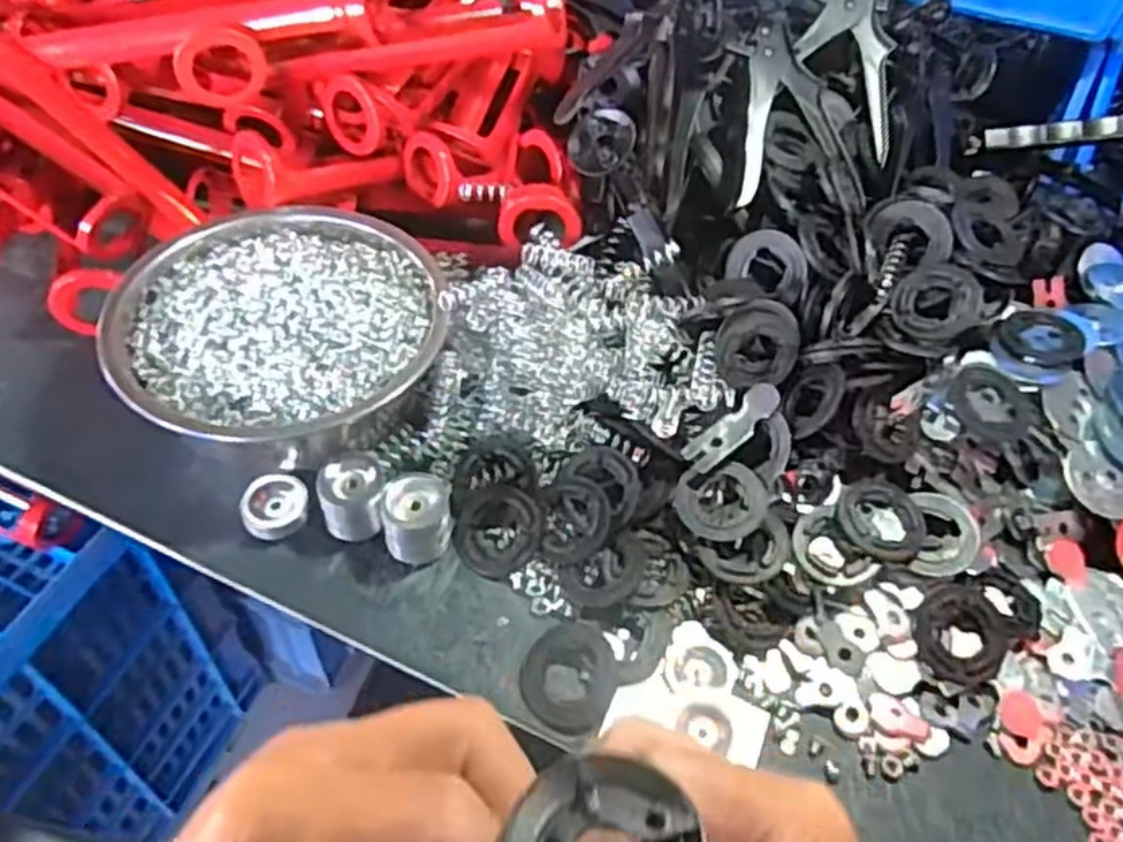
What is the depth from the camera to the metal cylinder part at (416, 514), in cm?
46.7
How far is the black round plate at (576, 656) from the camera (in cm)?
43.6
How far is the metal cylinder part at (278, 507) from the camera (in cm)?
47.9
